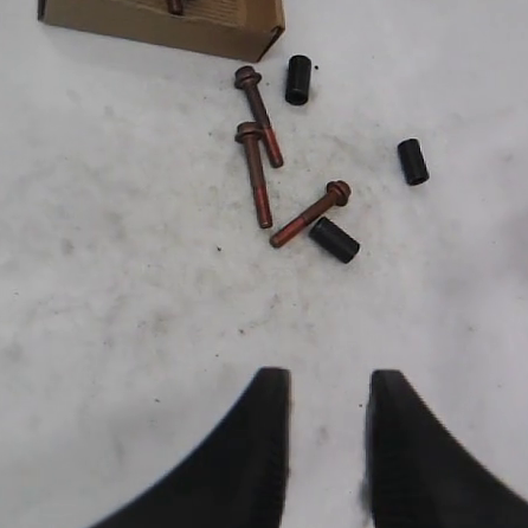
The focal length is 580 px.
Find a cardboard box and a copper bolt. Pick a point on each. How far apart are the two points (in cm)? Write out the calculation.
Cardboard box: pixel (236, 26), depth ≈ 39.4 cm
Copper bolt: pixel (339, 190), depth ≈ 41.5 cm
Difference across the image ≈ 12.8 cm
Depth difference = 41.5 - 39.4 = 2.1 cm
Straight-line distance = √(difference across the image² + depth difference²) = √(12.8² + 2.1²) = 13.0 cm
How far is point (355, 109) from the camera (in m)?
0.47
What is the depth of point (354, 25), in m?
0.50
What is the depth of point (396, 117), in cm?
48.8
